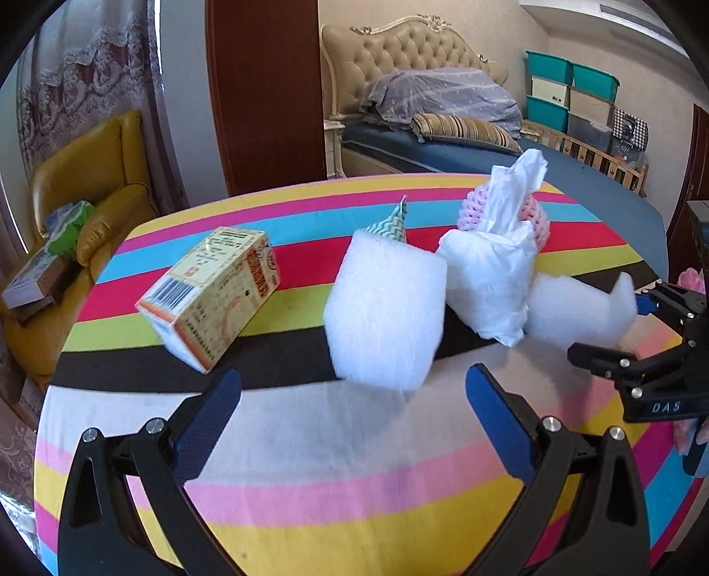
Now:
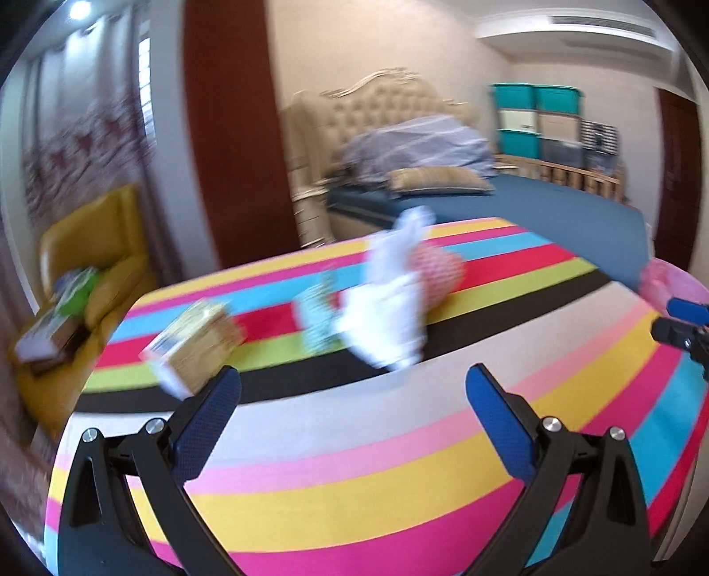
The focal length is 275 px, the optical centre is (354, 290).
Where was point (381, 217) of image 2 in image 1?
[403, 159]
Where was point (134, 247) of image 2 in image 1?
[133, 175]
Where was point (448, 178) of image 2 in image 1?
[477, 131]
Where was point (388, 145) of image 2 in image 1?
[416, 88]
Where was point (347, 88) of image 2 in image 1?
[377, 27]
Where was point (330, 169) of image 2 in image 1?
[352, 105]
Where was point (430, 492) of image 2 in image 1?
hidden
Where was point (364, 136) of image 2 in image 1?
[391, 76]
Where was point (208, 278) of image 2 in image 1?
[226, 204]
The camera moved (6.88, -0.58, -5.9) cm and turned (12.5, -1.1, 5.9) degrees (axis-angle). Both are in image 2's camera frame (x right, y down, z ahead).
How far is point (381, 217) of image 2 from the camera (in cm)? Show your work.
Same point in image 1: (403, 159)
Lens distortion: too large to triangulate
Estimated depth ≈ 140.8 cm
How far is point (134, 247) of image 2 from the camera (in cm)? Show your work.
Same point in image 1: (133, 175)
Lens distortion: too large to triangulate
Estimated depth ≈ 113.0 cm
